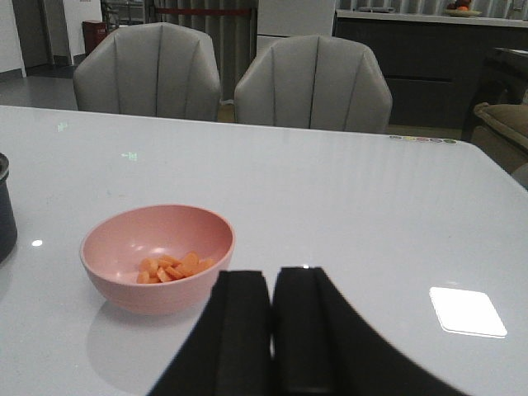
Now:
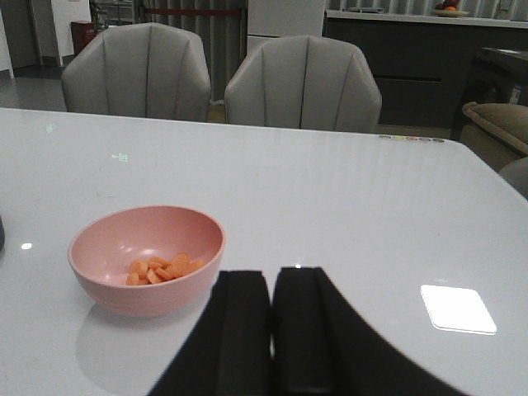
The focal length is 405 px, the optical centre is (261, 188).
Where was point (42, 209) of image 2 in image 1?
[54, 206]
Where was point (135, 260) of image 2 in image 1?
[146, 258]
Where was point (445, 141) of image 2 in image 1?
[456, 142]
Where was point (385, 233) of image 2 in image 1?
[395, 235]
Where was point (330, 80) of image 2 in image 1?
[340, 80]
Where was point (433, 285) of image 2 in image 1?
[443, 288]
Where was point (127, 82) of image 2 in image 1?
[138, 81]
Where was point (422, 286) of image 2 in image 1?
[432, 288]
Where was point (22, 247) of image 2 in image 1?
[34, 243]
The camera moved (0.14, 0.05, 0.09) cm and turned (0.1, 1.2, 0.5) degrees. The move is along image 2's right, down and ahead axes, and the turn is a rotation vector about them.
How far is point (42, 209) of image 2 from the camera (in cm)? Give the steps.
Match in image 1: (54, 206)
Lens distortion: small
Without the rotation = (54, 206) rotated by (-0.1, -1.2, -0.5) degrees = (43, 209)
Shift in x = 43 - 42 = 1 px, too small to triangulate
Depth by eye ≈ 52.3 cm
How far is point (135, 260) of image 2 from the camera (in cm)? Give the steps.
Match in image 1: (146, 258)
Lens distortion: small
Without the rotation = (146, 258) rotated by (-0.1, -1.2, -0.5) degrees = (137, 260)
Shift in x = 137 - 135 = 2 px, too small to triangulate
Depth by eye ≈ 40.7 cm
